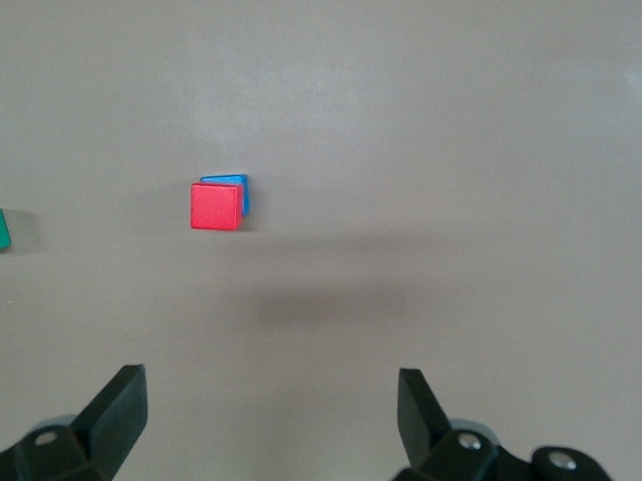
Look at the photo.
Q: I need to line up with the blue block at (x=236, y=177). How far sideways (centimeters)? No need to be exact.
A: Best guess: 7cm to the left.
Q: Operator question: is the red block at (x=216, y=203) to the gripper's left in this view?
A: yes
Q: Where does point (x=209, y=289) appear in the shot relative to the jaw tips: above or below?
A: In the shot, point (x=209, y=289) is above the jaw tips.
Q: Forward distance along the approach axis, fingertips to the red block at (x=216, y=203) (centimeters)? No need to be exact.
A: 30cm along the approach axis.
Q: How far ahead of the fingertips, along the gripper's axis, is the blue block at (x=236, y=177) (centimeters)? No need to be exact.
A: Estimated 35cm.
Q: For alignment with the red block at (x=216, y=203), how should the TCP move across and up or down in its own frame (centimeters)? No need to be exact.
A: Move 8cm to the left and 4cm up.
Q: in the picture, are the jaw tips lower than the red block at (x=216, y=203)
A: Yes.
